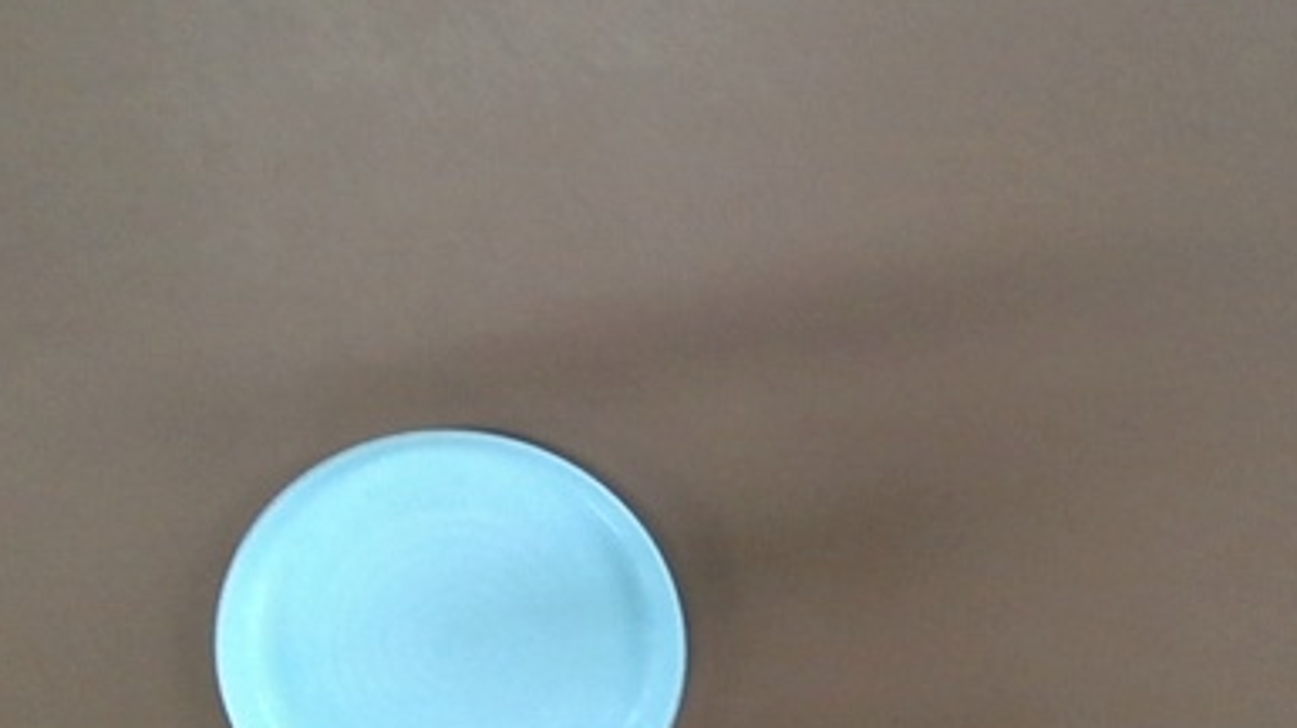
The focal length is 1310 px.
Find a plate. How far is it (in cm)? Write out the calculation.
Location: (446, 645)
Edges: (217, 647), (685, 647)
Span in the image = 685 − 217 = 468 px
True span ≈ 18.8 cm
Distance from the camera = focal length × true span ÷ span in the image = 1310 × 18.8 ÷ 468 = 52.6 cm
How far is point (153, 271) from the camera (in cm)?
49.1
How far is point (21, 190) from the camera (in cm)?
48.0
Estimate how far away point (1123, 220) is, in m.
0.519
